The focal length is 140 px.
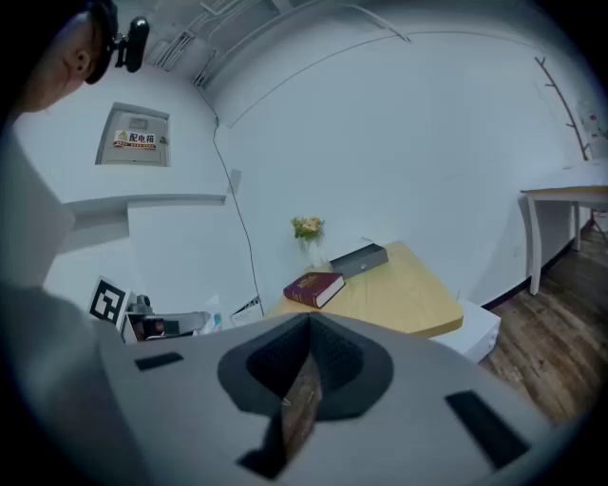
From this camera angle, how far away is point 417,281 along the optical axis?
353 millimetres

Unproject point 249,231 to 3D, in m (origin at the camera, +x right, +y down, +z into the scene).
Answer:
(-0.441, -0.080, 1.081)

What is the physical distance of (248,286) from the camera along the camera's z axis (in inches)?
41.05

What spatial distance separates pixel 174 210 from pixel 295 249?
2.662 ft

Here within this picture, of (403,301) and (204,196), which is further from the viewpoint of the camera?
(204,196)

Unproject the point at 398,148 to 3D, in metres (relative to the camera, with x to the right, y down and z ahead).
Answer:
(0.489, -0.490, 0.601)

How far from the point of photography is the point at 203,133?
2.845 feet

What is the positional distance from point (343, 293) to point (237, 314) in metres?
0.733

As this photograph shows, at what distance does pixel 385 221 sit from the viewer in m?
0.709

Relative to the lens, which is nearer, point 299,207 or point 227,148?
point 299,207

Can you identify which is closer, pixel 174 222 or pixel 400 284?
pixel 400 284

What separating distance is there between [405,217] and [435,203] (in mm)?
186

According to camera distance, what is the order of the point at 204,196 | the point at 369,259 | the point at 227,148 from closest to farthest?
the point at 369,259 < the point at 204,196 < the point at 227,148

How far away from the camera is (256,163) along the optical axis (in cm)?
95.6

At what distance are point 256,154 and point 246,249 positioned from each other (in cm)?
74.0

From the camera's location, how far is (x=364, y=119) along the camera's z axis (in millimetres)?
629

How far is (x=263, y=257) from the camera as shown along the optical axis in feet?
3.516

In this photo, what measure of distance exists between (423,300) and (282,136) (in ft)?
3.660

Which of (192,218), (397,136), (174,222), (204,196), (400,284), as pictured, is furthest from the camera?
(204,196)

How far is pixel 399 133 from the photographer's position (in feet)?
1.895

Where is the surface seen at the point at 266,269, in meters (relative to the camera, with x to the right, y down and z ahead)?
(-0.304, 0.216, 1.083)

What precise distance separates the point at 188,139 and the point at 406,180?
1.464 meters

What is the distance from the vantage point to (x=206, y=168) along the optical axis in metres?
0.874
